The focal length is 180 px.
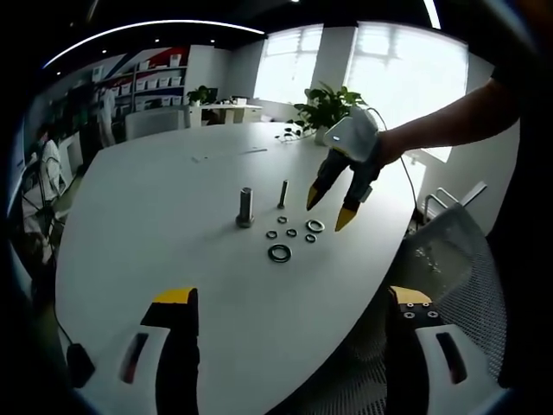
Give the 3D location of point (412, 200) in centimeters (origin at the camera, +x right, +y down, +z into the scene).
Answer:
(48.2, -4.5, 57.4)

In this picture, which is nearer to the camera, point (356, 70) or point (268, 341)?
point (268, 341)

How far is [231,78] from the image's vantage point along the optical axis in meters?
3.596

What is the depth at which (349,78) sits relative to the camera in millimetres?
2004

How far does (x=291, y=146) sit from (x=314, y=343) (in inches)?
30.94

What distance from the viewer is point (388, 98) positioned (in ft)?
5.905

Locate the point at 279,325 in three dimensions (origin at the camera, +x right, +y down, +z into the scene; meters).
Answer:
(-0.007, 0.128, 0.178)

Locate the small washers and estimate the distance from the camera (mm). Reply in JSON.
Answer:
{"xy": [291, 232], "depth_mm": 317}

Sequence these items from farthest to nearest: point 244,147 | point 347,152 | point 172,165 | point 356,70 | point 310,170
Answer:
1. point 356,70
2. point 244,147
3. point 310,170
4. point 172,165
5. point 347,152

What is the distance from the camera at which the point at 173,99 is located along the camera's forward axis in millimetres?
3035

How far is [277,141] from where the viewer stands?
0.852 metres

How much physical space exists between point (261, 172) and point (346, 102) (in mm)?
648

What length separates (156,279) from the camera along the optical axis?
0.609 ft

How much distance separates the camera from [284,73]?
9.127 ft

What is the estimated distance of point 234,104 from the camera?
3094 millimetres

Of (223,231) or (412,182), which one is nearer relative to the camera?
(223,231)

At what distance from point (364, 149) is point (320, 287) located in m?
0.201

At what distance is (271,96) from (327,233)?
12.129 ft
